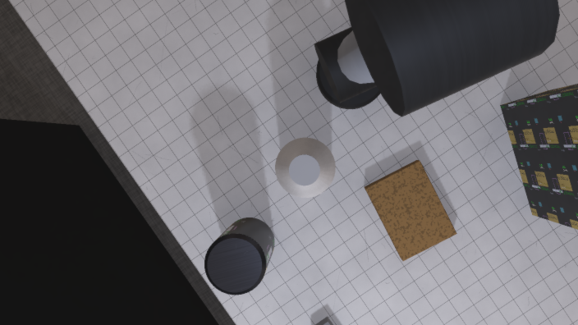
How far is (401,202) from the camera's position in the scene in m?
0.602

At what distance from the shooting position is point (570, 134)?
0.463m

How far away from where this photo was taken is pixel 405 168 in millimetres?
600

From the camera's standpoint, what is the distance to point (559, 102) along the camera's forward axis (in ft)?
1.526

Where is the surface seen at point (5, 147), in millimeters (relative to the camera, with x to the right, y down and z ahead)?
(-639, -34, 1122)

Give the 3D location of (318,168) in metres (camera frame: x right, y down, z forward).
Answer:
(0.029, 0.006, 0.464)

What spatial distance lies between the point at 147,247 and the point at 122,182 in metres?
0.244

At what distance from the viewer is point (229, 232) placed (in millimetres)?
525

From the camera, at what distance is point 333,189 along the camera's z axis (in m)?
0.626

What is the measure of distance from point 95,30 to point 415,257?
507 millimetres

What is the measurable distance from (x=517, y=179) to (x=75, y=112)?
4.495ft

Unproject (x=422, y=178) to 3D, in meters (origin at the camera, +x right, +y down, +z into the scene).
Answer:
(0.168, 0.020, 0.599)

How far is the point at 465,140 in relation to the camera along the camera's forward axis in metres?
0.615

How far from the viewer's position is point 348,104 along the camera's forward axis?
1.925ft

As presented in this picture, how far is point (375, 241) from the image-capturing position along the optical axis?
626 mm

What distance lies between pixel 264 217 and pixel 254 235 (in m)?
0.103

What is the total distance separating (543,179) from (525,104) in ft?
0.297
